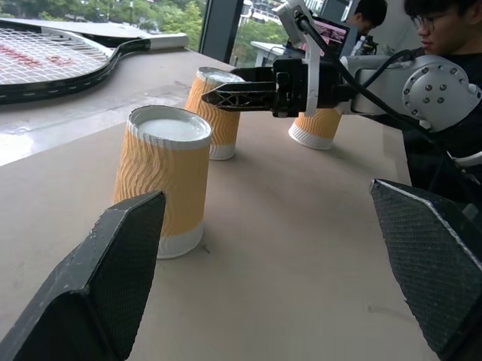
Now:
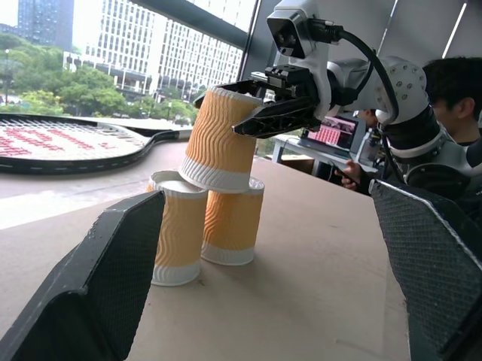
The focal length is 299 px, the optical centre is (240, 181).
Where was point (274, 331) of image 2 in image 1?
[302, 306]
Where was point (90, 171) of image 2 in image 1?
[42, 98]
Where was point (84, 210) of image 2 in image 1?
[41, 157]
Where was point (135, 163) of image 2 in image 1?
[100, 84]
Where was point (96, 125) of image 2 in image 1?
[40, 30]
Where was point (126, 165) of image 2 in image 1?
[87, 88]
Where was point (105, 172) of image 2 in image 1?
[62, 98]
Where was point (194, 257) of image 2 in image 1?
[197, 220]
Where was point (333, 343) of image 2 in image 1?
[366, 312]
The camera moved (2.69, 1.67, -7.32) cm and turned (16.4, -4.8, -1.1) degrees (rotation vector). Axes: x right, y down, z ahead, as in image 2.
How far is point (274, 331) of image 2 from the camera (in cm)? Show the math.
Same point in image 1: (302, 306)
Lens distortion: small
Corrected for the turn = (302, 306) rotated by (-16.4, 4.8, 1.1) degrees = (340, 431)
Parallax in y = 431 − 331 = 100 px
Pixels from centre = 431 − 181 = 250 px
Depth = (focal length × move down − pixels from centre × move ahead) ÷ parallax = (299 × 1.67 − 250 × (-7.32)) ÷ 100 = (499.33 − (-1830)) ÷ 100 = 2329.33 ÷ 100 = 23.3 cm
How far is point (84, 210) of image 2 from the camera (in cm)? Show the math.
Same point in image 1: (41, 157)
Lens distortion: small
Corrected for the turn = (41, 157) rotated by (-16.4, 4.8, 1.1) degrees = (72, 239)
Parallax in y = 239 − 210 = 29 px
Pixels from centre = 239 − 181 = 58 px
Depth = (focal length × move down − pixels from centre × move ahead) ÷ parallax = (299 × 1.67 − 58 × (-7.32)) ÷ 29 = (499.33 − (-424.56)) ÷ 29 = 923.89 ÷ 29 = 31.9 cm
